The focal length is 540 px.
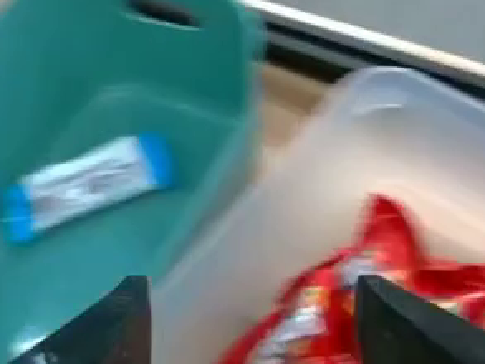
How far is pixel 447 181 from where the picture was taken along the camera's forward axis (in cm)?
24.0

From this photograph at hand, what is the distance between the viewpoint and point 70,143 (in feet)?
1.01

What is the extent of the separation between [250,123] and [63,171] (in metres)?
0.11

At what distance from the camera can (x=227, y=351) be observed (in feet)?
0.74

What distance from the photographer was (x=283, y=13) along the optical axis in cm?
30.8

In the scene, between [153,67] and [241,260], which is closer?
[241,260]

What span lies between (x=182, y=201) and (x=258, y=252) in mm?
74

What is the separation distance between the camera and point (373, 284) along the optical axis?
3.97 inches

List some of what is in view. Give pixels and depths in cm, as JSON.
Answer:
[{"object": "blue-white packet", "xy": [91, 182], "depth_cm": 27.7}]

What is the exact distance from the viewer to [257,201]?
0.648 feet

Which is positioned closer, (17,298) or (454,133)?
(454,133)

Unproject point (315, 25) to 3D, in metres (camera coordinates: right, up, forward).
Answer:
(0.038, 0.083, 0.295)

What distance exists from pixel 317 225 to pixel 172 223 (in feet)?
0.24

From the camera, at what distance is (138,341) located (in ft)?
0.28

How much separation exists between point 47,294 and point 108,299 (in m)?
0.20

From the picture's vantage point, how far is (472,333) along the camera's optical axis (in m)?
0.08

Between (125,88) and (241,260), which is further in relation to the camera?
(125,88)

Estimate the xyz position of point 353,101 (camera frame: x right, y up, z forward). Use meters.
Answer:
(0.042, 0.031, 0.212)
